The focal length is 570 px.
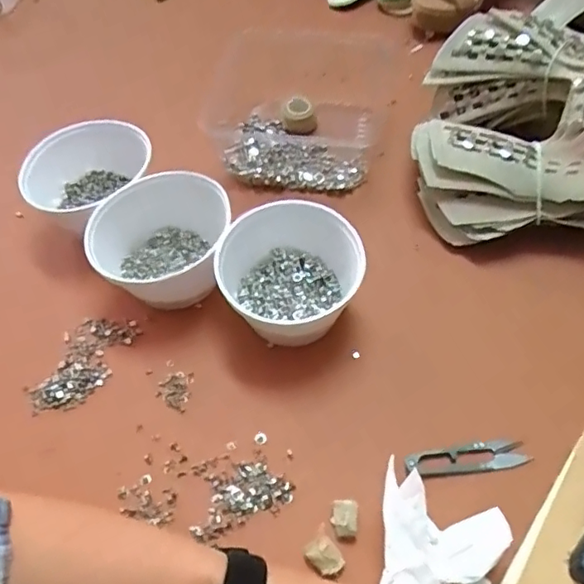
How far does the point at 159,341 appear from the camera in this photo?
544mm

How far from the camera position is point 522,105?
1.944 ft

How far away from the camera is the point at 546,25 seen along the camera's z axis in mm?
571

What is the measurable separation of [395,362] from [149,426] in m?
0.228

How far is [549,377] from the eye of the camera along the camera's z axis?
50.9 cm

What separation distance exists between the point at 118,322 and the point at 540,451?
399 millimetres

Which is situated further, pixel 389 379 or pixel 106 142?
pixel 106 142

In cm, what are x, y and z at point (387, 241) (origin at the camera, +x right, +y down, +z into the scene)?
(10.0, -5.3, 59.8)

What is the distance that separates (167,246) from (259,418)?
0.207 meters

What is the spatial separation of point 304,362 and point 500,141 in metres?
0.286

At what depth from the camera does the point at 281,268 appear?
1.806 feet

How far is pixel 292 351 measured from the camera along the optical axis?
1.754 feet

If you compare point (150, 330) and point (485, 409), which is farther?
point (150, 330)

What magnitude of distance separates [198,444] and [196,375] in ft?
0.218

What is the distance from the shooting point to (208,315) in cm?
55.2

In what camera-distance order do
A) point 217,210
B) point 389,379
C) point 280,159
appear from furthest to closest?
point 280,159 > point 217,210 > point 389,379

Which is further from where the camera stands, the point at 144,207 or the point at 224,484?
the point at 144,207

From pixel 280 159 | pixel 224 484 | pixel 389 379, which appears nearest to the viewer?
pixel 224 484

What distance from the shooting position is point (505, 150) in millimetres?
548

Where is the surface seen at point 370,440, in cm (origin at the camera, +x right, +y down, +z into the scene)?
(6.7, 12.7, 48.6)

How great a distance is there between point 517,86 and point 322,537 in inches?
18.70

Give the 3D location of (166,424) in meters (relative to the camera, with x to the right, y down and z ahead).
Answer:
(-0.109, 0.115, 0.495)

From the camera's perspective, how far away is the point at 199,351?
0.531 metres
